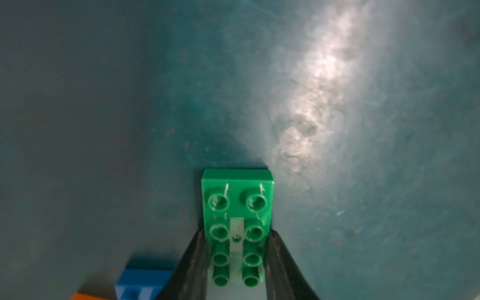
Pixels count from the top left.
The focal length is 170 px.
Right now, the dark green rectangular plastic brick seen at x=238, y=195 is 4 centimeters from the gripper tips.
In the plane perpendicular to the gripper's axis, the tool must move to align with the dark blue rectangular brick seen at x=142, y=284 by 5 centimeters to the left and 2 centimeters down.
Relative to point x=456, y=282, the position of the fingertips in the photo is higher.
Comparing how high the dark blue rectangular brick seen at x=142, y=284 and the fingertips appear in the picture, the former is lower.
